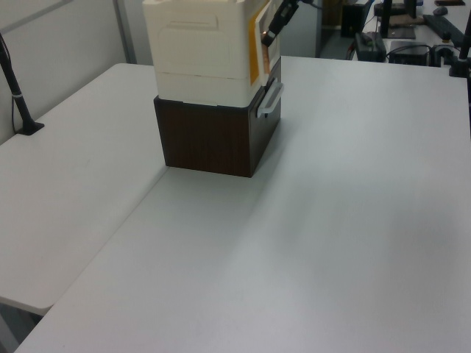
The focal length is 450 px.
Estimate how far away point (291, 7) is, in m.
0.952
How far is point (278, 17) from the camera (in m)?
0.952
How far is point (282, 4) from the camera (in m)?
0.975
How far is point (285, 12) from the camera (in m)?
0.948
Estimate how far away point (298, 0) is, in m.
0.945
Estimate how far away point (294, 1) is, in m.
0.948
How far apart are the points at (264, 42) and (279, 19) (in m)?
0.088
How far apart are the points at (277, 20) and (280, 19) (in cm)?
1.1
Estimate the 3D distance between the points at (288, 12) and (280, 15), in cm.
2.8
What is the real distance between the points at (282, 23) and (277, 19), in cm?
1.2
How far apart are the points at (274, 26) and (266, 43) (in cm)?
5.6
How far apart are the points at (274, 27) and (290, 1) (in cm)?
6.4
